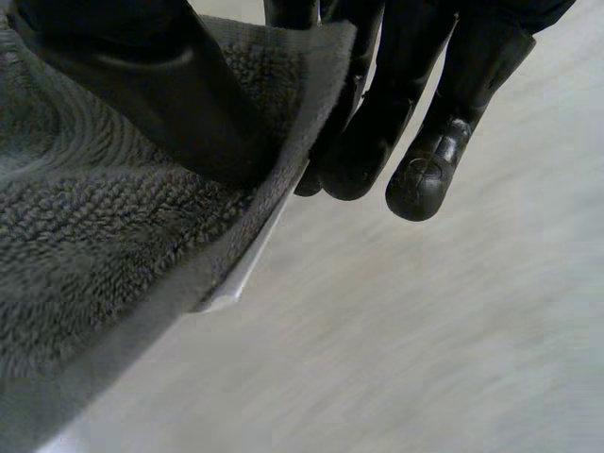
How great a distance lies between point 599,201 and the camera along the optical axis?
563mm

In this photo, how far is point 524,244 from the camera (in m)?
0.548

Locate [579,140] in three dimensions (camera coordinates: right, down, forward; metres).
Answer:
(0.444, -0.132, 0.581)

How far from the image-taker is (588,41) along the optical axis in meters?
0.612

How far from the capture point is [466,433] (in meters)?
0.499

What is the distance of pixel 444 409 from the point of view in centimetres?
50.4

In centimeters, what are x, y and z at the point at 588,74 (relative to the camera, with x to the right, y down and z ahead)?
(47.3, -24.4, 60.2)

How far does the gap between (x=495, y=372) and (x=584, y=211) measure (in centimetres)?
28.0

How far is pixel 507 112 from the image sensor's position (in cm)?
58.8

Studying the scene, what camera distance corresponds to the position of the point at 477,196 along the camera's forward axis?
1.840 ft

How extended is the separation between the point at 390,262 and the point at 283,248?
0.156 meters

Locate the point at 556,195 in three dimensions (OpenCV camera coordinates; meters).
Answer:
(0.394, -0.042, 0.563)

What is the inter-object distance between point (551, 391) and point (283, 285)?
15.72 inches

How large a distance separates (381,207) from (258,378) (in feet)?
0.994

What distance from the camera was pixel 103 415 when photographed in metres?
0.506

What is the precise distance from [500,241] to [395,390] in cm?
26.5

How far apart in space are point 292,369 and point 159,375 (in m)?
0.186

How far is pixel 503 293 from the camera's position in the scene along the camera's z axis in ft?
1.751
